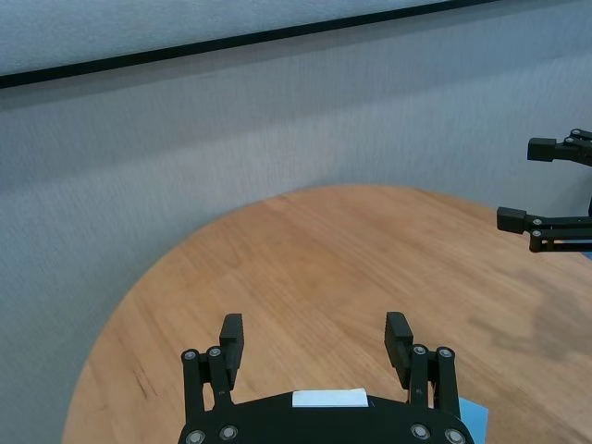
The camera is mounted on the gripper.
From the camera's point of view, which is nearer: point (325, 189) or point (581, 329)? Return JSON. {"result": "point (581, 329)"}
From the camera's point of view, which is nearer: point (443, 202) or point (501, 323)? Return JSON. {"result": "point (501, 323)"}
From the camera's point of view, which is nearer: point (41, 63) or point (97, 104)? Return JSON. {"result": "point (41, 63)"}
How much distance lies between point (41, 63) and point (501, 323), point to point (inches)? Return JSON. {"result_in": 21.4}
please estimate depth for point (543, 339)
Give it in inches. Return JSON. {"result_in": 14.2}
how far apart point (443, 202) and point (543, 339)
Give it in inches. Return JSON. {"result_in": 9.5}
